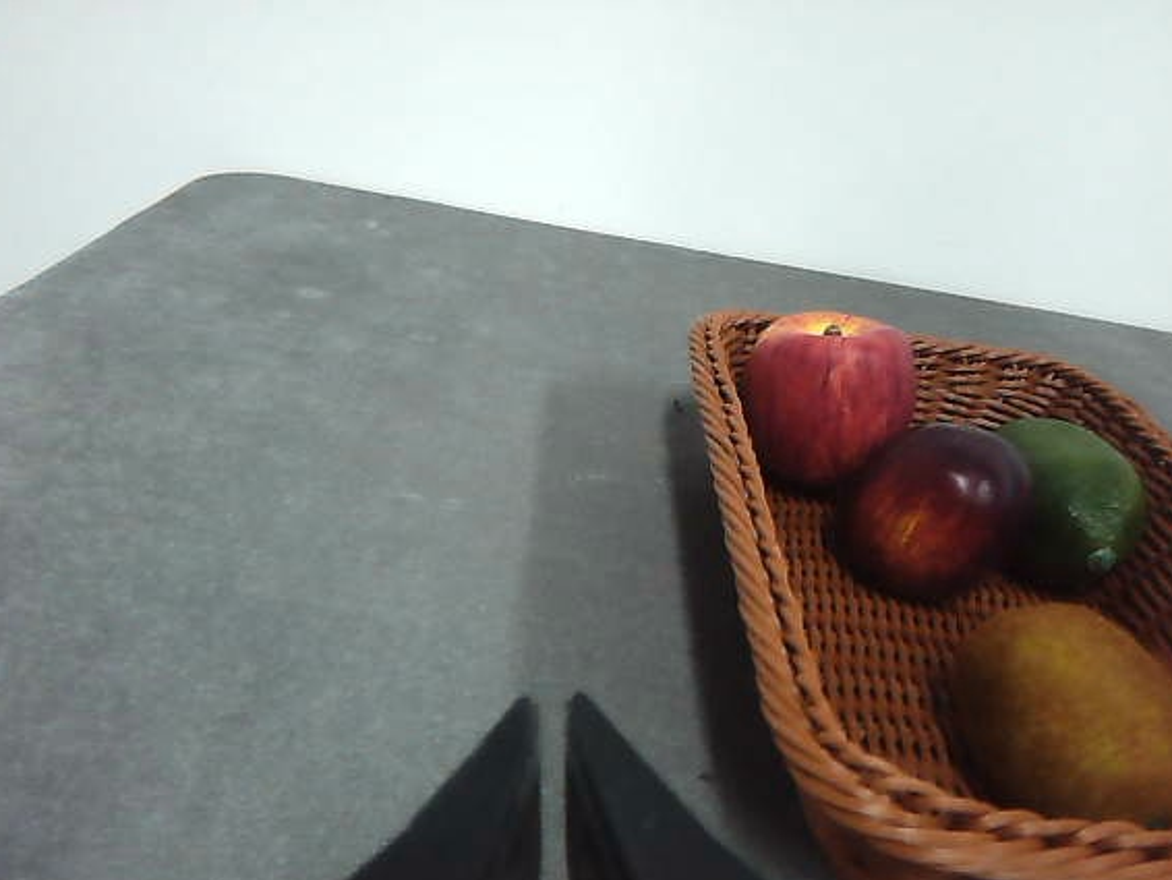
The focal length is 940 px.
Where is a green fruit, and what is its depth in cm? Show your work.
Pixel: (1077, 500)
Opposite edges: (1067, 423), (1089, 587)
Size in pixels = √((1089 - 1067)² + (587 - 423)²) = 165 px
Real size ≈ 6.6 cm
Distance = focal length · real size / size in pixels = 940 · 6.6 / 165 = 37.6 cm
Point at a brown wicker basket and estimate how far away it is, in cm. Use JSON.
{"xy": [850, 686], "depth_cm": 30.7}
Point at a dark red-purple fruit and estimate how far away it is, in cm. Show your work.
Pixel: (932, 508)
Opposite edges: (866, 579), (1005, 440)
Size in pixels = √((1005 - 866)² + (579 - 440)²) = 197 px
Real size ≈ 6.9 cm
Distance = focal length · real size / size in pixels = 940 · 6.9 / 197 = 32.9 cm
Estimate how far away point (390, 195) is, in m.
0.71
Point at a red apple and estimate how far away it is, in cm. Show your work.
Pixel: (829, 396)
Opposite edges: (828, 313), (828, 485)
Size in pixels = 485 - 313 = 172 px
Real size ≈ 7.3 cm
Distance = focal length · real size / size in pixels = 940 · 7.3 / 172 = 39.9 cm
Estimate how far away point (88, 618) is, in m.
0.29
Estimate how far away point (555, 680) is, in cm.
30.2
